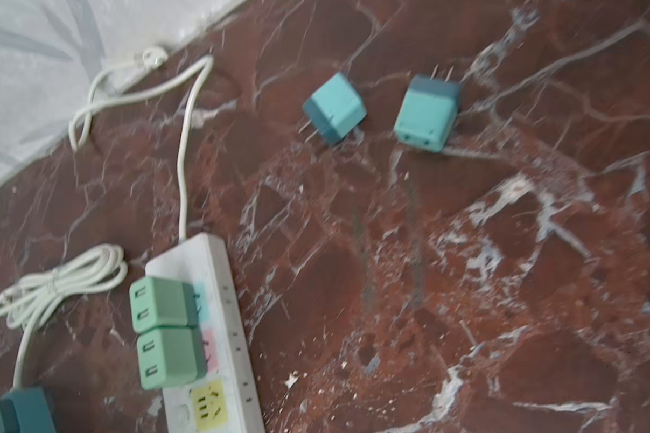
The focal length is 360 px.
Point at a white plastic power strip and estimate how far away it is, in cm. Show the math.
Pixel: (194, 263)
Edges: (167, 421), (259, 402)
Size in pixels = sqrt((259 - 167)**2 + (421 - 402)**2) = 94 px
True size ~ 8.4 cm
Distance from the camera = focal length * true size / size in pixels = 360 * 8.4 / 94 = 32.2 cm
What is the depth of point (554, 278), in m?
0.26
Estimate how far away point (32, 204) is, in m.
0.50
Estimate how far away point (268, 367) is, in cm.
33.2
